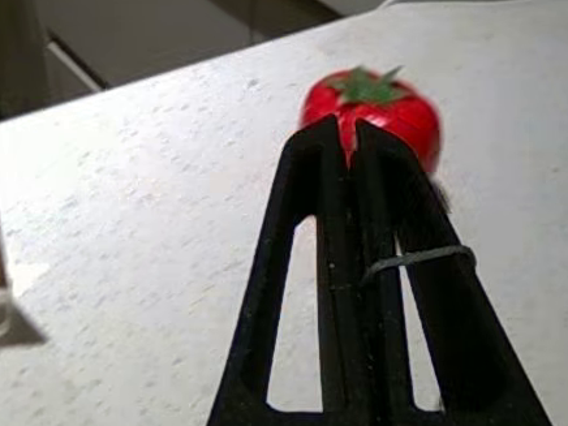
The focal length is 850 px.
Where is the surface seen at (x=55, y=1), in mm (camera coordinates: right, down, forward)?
(-362, -334, 1326)

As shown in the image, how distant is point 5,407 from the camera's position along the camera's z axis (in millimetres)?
352

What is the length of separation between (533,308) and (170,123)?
239 mm

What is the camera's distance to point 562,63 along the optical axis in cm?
60.0

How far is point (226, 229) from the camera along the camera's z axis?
0.445 meters

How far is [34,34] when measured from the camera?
1.459 metres

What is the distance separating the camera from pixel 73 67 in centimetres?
135.9

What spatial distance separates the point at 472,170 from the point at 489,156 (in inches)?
0.72

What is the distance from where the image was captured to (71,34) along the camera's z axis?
1.315 m

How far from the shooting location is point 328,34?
0.616 m

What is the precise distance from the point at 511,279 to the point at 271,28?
0.499m

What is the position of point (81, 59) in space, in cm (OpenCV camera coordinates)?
(-32.5, -24.7, 135.0)

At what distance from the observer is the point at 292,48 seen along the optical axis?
596 millimetres

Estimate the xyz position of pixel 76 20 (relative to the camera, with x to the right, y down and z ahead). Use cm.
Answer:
(-31.9, -29.6, 128.7)

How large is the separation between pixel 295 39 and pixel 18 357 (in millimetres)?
325

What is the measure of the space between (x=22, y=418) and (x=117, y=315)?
0.217 feet

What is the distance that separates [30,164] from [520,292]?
10.78 inches

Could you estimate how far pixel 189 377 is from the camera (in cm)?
37.1
